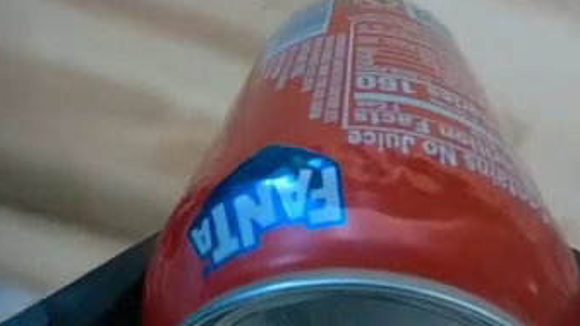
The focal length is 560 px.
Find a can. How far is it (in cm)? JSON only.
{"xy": [364, 309], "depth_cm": 6.1}
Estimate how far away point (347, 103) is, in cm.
7.9
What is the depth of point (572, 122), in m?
0.26
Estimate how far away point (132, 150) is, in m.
0.28
